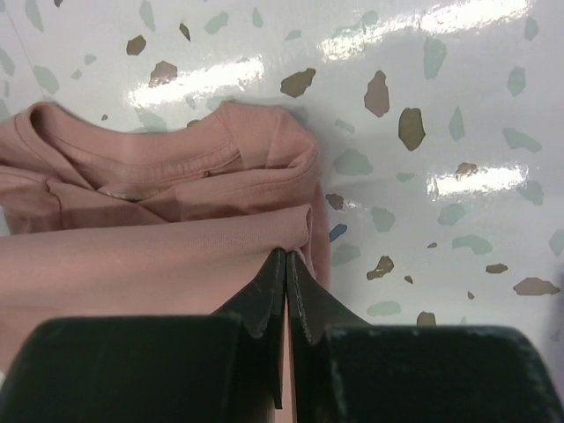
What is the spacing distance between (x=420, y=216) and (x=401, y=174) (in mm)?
26

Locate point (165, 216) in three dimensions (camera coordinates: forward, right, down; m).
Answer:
(0.215, -0.077, 0.000)

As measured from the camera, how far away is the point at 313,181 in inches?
6.90

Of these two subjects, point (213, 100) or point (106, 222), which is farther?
point (106, 222)

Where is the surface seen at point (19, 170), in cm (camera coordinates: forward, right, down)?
(22.1, -17.4, -3.0)

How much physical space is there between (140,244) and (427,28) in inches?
6.37

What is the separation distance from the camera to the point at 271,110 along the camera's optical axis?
0.175 m

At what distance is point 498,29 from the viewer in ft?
0.474

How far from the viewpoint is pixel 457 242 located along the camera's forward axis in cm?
18.5

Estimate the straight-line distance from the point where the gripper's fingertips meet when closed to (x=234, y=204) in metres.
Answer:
0.053

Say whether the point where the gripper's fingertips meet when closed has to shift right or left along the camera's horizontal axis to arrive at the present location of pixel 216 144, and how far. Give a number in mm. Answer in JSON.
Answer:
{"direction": "left", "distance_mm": 39}

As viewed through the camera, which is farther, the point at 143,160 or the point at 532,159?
the point at 143,160

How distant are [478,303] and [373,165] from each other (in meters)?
0.101

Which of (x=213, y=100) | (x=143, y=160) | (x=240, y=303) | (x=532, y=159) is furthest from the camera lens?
(x=143, y=160)

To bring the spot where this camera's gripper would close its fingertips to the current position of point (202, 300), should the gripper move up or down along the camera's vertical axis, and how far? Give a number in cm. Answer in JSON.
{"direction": "down", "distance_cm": 2.5}

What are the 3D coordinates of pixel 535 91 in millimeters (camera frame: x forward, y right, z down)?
(150, 108, -55)

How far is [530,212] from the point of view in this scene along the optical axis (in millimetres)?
170

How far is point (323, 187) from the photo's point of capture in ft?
0.631

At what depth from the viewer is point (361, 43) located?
159 mm

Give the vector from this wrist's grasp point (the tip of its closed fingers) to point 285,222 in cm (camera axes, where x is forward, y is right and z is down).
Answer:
(0.2, 0.0, -1.5)

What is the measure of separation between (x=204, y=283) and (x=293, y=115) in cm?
9.7

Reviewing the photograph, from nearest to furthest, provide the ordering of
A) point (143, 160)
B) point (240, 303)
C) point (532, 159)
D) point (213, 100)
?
point (240, 303), point (532, 159), point (213, 100), point (143, 160)

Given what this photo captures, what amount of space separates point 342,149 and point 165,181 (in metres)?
0.107

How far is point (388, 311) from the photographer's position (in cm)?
21.4

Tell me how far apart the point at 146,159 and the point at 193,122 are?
3.8 centimetres

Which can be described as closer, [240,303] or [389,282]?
[240,303]

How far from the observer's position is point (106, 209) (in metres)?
0.221
